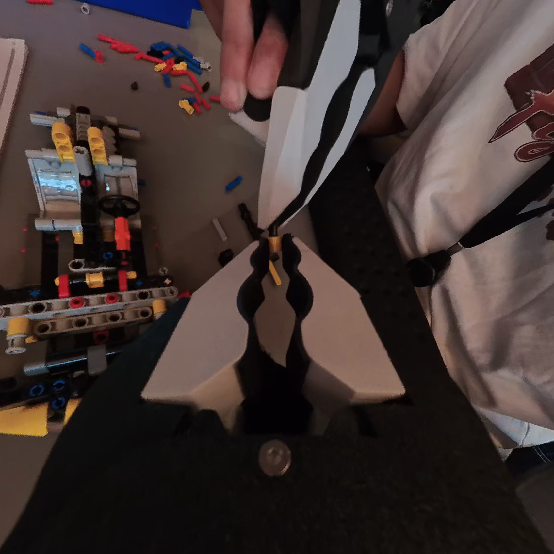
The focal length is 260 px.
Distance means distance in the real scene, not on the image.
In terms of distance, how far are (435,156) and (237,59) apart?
0.740 ft

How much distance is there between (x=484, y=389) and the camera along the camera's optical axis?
0.788 feet

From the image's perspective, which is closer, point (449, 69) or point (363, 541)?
point (363, 541)

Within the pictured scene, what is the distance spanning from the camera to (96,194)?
170 mm

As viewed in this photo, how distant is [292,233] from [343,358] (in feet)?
0.666

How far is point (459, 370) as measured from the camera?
0.864 feet

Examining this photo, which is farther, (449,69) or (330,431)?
(449,69)

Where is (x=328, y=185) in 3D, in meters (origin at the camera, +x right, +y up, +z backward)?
(0.058, 0.102, -0.292)

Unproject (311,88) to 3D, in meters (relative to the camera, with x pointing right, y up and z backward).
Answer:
(0.014, 0.076, -0.106)

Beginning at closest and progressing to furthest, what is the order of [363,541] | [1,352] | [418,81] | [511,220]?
[363,541] < [1,352] < [511,220] < [418,81]

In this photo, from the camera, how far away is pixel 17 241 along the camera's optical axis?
17.0 centimetres

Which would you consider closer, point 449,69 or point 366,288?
point 366,288

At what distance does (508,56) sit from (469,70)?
0.041 m

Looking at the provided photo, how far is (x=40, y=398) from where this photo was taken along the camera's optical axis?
124 mm

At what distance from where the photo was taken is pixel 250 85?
0.387ft

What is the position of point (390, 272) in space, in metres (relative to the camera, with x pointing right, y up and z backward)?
(0.115, 0.004, -0.263)

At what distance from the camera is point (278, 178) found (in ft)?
0.409

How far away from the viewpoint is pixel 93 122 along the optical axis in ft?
0.632

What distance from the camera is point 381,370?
7.1 centimetres

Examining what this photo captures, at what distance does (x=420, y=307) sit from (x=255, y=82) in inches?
9.27

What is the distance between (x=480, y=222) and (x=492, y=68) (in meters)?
0.139

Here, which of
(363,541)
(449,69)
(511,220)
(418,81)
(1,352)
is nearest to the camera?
(363,541)
